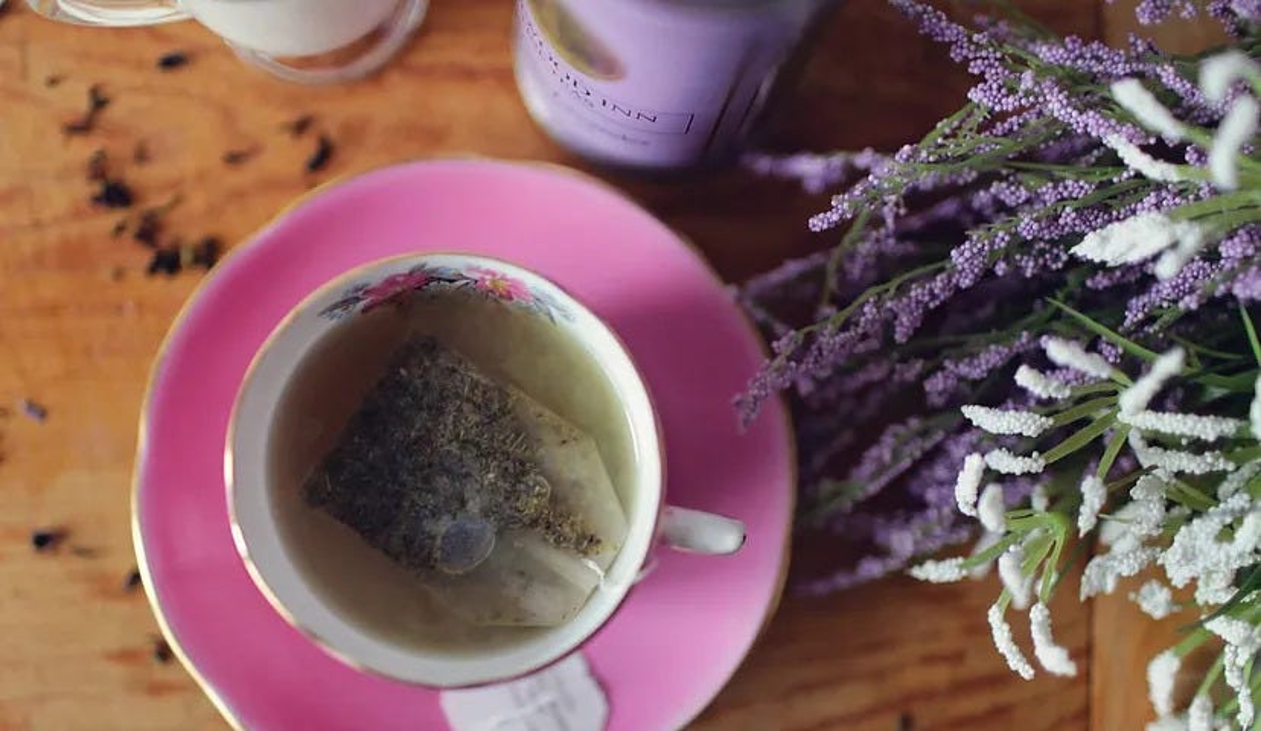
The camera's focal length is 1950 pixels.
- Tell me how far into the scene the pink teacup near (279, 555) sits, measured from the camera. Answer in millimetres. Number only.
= 414
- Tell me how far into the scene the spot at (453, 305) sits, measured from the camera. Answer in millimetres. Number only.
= 432
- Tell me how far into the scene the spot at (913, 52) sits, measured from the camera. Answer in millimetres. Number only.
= 471
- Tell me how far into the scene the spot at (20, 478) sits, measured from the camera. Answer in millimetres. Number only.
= 445
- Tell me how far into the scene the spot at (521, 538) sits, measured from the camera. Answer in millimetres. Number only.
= 435
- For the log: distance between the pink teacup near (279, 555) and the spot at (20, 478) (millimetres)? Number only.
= 73
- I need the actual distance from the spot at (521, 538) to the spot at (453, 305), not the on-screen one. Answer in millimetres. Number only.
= 54
